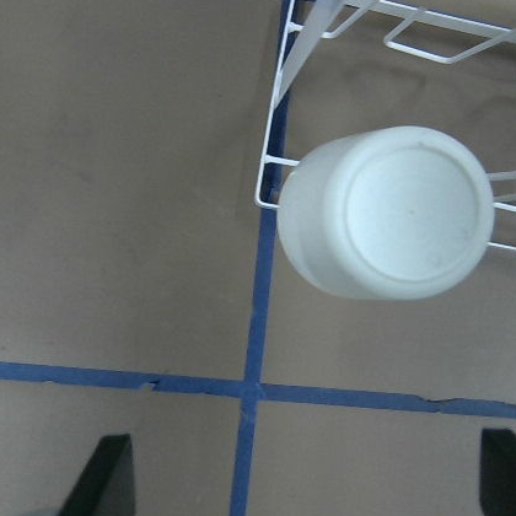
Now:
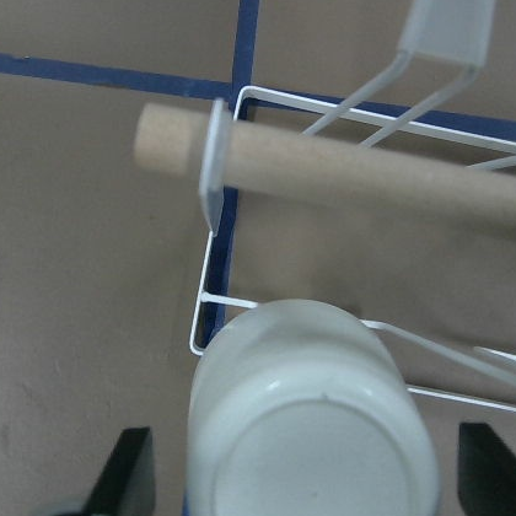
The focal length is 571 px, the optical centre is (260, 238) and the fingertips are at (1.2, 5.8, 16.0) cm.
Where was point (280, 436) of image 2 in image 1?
[389, 172]
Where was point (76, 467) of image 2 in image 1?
[163, 301]
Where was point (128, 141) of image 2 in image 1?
[199, 29]
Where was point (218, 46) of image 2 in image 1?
out of view
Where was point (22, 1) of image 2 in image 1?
out of view
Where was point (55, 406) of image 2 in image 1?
[143, 252]
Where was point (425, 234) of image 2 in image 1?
[444, 110]
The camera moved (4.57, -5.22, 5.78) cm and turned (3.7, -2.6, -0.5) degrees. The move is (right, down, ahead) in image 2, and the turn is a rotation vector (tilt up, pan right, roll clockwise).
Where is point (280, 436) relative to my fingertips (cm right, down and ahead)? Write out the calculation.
In image 1: (389, 172)
Lens distortion: small
Without the rotation = (389, 172) rotated by (-3.7, 2.6, 0.5) degrees = (416, 210)
Parallax in y = 210 − 436 = -226 px
Pixels from centre = 210 − 238 = -28 px
Depth = (focal length × move down − pixels from centre × move ahead) ÷ parallax = (571 × (-5.22) − (-28) × 5.78) ÷ (-226) = (-2980.62 − (-161.84)) ÷ (-226) = -2818.78 ÷ (-226) = 12.5 cm
Right of the camera = (x − centre x) × depth ÷ focal length = (280 − 260) × 12.5 ÷ 571 = 0.4 cm
Down from the camera = (y − centre y) × depth ÷ focal length = (436 − 238) × 12.5 ÷ 571 = 4.3 cm
Offset = (right, down, depth) − fingertips = (0.4, 4.3, 12.5) − (1.2, 5.8, 16.0) = (-0.8, -1.5, -3.5) cm
Between the fingers? no
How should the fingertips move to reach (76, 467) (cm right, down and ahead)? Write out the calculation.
In image 1: (163, 301)
Lens distortion: small
Without the rotation = (163, 301) rotated by (-3.7, 2.6, 0.5) degrees = (188, 337)
Parallax in y = 337 − 467 = -130 px
Pixels from centre = 337 − 238 = 99 px
Depth = (focal length × move down − pixels from centre × move ahead) ÷ parallax = (571 × (-5.22) − 99 × 5.78) ÷ (-130) = (-2980.62 − 572.22) ÷ (-130) = -3552.84 ÷ (-130) = 27.3 cm
Right of the camera = (x − centre x) × depth ÷ focal length = (76 − 260) × 27.3 ÷ 571 = -8.8 cm
Down from the camera = (y − centre y) × depth ÷ focal length = (467 − 238) × 27.3 ÷ 571 = 10.9 cm
Offset = (right, down, depth) − fingertips = (-8.8, 10.9, 27.3) − (1.2, 5.8, 16.0) = (-10.0, 5.1, 11.3) cm
Between the fingers? no
